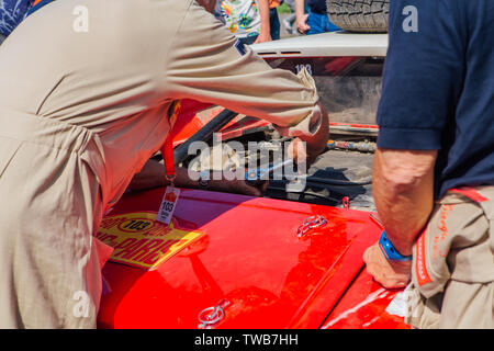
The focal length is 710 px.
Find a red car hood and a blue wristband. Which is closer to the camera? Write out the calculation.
Red car hood: pixel (227, 261), depth ≈ 165.8 cm
Blue wristband: pixel (391, 250), depth ≈ 145.0 cm
Compare the depths: 145.0 < 165.8
Answer: blue wristband
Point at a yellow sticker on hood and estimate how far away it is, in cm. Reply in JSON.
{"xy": [143, 239], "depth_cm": 183.8}
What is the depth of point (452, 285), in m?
1.314
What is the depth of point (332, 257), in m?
1.611
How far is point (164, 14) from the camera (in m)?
1.556
